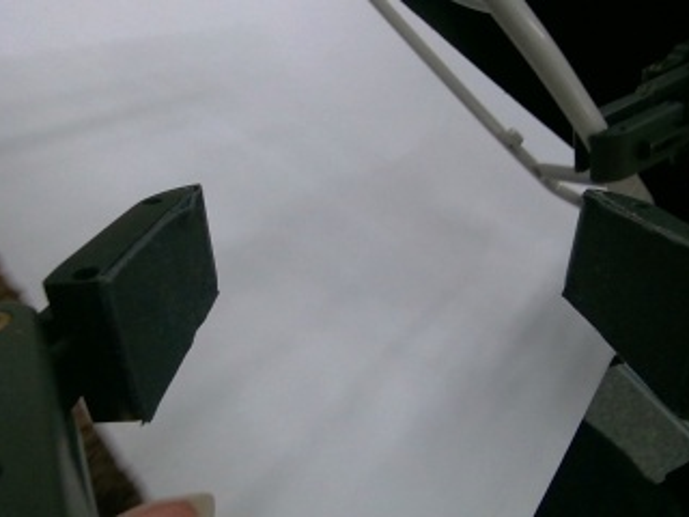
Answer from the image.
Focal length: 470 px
[INFO] the spot at 666,337 or the spot at 315,85 farther away: the spot at 315,85
[INFO] the spot at 39,130 depth estimate: 285 mm
[INFO] closest to lens, the spot at 237,229 or the spot at 169,98: the spot at 237,229
[INFO] the spot at 78,197 depth from viewpoint: 268 mm
[INFO] distance the spot at 78,197 to the spot at 169,98: 111 mm
